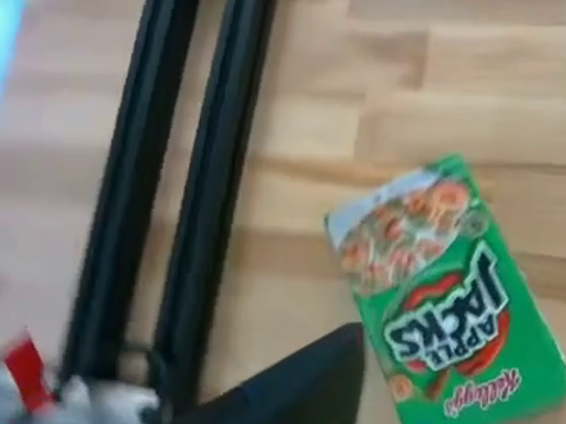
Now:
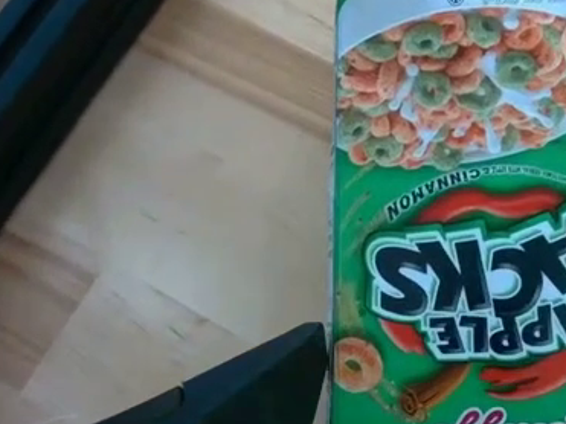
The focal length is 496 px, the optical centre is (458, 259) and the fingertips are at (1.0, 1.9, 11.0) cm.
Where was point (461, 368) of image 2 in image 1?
[446, 370]
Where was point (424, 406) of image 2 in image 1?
[437, 393]
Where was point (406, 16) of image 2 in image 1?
[358, 216]
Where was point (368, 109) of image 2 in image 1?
[359, 269]
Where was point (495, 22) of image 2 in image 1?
[399, 202]
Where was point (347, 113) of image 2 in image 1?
[351, 274]
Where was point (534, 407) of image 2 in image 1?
[485, 374]
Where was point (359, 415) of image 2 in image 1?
[410, 409]
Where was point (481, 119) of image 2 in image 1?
[411, 251]
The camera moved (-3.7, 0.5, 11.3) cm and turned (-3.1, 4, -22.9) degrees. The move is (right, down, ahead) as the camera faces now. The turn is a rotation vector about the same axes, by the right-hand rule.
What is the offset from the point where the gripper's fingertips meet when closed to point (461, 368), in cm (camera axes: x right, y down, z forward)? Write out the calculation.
Match in image 1: (446, 370)
Lens distortion: small
Without the rotation = (446, 370) rotated by (3.1, -4, 22.9) degrees = (375, 323)
Disparity in x = 375 - 461 = -86 px
Pixels from centre = 375 - 458 = -83 px
Depth = (focal length · move right - pixels from centre · move ahead) / disparity = (496 · (-3.7) - (-83) · 11.3) / (-86) = (-1835.2 - (-937.9)) / (-86) = -897.3 / (-86) = 10.4 cm
Right of the camera = (x - centre x) · depth / focal length = (461 - 458) · 10.4 / 496 = 0.1 cm
Down from the camera = (y - centre y) · depth / focal length = (368 - 259) · 10.4 / 496 = 2.3 cm
Offset = (right, down, depth) - fingertips = (0.1, 2.3, 10.4) - (1.0, 1.9, 11.0) = (-0.9, 0.4, -0.6) cm
Between the fingers? yes
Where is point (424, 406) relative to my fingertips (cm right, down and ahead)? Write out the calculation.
Match in image 1: (437, 393)
Lens distortion: small
Without the rotation = (437, 393) rotated by (3.1, -4, 22.9) degrees = (358, 341)
Disparity in x = 358 - 424 = -66 px
Pixels from centre = 358 - 458 = -100 px
Depth = (focal length · move right - pixels from centre · move ahead) / disparity = (496 · (-3.7) - (-100) · 11.3) / (-66) = (-1835.2 - (-1130)) / (-66) = -705.2 / (-66) = 10.7 cm
Right of the camera = (x - centre x) · depth / focal length = (424 - 458) · 10.7 / 496 = -0.7 cm
Down from the camera = (y - centre y) · depth / focal length = (406 - 259) · 10.7 / 496 = 3.2 cm
Offset = (right, down, depth) - fingertips = (-0.7, 3.2, 10.7) - (1.0, 1.9, 11.0) = (-1.7, 1.3, -0.3) cm
Between the fingers? maybe
